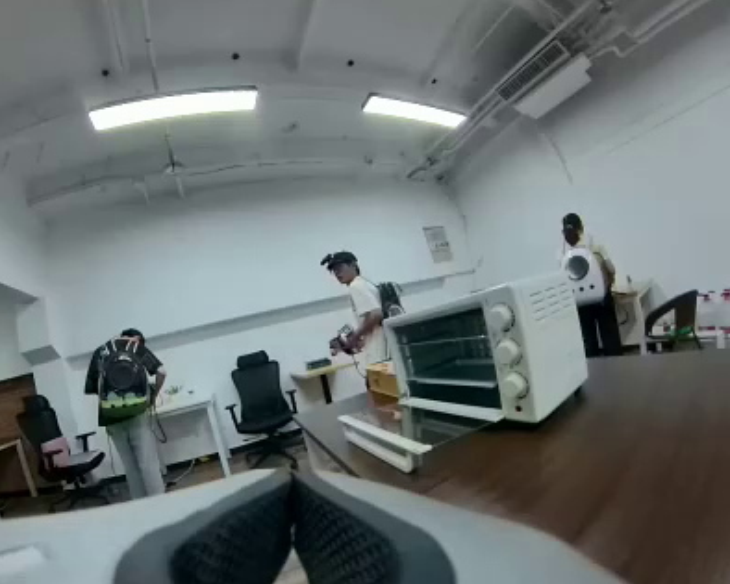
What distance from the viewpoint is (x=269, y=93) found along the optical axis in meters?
2.267

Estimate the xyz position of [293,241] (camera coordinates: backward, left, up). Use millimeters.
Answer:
(-3304, 834, 616)

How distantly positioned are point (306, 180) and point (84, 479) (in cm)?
450.7

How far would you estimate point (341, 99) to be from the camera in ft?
8.754

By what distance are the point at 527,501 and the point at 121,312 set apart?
3345 millimetres

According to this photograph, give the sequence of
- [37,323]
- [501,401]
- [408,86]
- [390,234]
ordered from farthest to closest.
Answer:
[390,234] → [408,86] → [37,323] → [501,401]

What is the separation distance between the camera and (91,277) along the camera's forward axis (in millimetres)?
2129

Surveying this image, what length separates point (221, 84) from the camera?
1.989 metres

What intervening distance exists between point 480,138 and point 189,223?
4.170m

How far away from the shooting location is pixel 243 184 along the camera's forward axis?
3.191m

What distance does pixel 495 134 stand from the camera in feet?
12.787

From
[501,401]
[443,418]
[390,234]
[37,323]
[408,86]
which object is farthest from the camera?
[390,234]

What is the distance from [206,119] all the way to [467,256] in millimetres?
4038

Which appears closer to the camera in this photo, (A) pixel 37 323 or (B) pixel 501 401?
(B) pixel 501 401

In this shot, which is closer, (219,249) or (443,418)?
(443,418)

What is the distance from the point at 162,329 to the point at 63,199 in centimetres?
193.4

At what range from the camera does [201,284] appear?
105.97 inches

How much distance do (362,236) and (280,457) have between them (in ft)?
9.287

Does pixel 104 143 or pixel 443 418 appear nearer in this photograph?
pixel 443 418

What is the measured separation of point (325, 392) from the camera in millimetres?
2870

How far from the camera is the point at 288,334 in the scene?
3.047m

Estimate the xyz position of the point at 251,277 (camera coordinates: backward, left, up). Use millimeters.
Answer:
(-2968, 1256, 190)

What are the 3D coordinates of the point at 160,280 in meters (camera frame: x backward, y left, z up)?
(-2.491, 2.149, 0.186)
